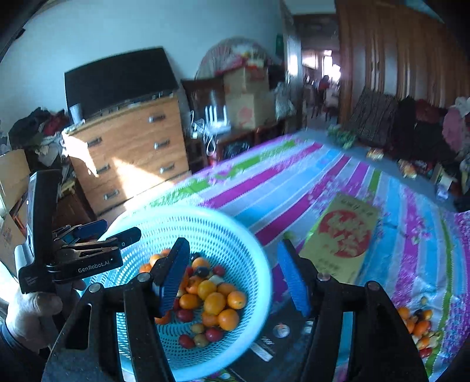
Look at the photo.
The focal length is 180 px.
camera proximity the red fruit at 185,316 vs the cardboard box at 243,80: the red fruit
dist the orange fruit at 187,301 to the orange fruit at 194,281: 42 mm
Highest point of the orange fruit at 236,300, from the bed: 72 mm
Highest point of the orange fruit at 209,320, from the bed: 50 mm
